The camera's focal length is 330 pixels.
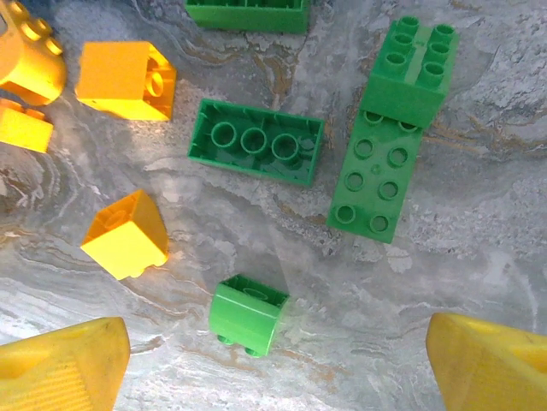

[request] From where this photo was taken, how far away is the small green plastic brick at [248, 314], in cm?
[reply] About 15 cm.
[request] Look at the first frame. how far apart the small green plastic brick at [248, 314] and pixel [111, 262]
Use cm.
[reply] About 8 cm.
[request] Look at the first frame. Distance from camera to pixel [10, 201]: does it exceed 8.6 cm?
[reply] Yes.
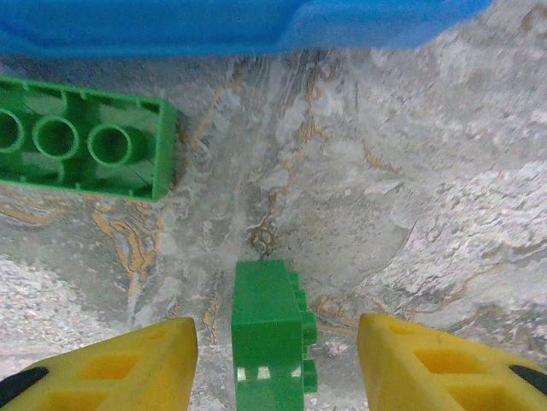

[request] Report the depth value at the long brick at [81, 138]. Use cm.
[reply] About 10 cm.
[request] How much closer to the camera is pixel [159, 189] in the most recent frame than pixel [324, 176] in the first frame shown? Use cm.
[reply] 7 cm.
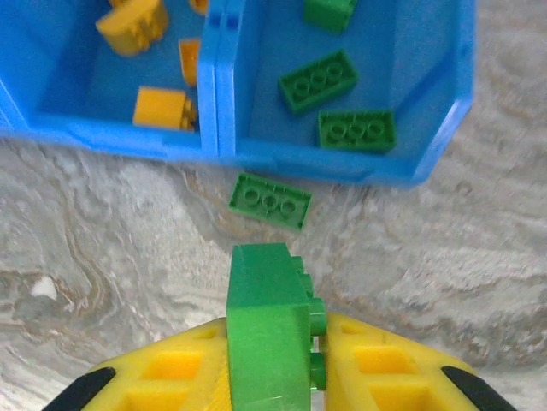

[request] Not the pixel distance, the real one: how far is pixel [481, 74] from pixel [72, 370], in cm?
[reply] About 45 cm.
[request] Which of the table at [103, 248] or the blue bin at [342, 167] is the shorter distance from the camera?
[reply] The blue bin.
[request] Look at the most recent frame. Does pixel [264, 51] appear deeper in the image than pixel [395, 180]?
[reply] Yes.
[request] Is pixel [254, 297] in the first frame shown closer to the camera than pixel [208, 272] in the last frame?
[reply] Yes.
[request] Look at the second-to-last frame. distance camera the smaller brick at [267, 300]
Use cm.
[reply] About 10 cm.
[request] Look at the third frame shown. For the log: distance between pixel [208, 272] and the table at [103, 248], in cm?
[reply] About 9 cm.
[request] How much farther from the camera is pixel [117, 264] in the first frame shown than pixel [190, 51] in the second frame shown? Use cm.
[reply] 8 cm.
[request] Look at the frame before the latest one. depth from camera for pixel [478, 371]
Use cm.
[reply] About 6 cm.
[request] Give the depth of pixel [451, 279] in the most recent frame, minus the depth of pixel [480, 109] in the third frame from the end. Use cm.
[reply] 12 cm.
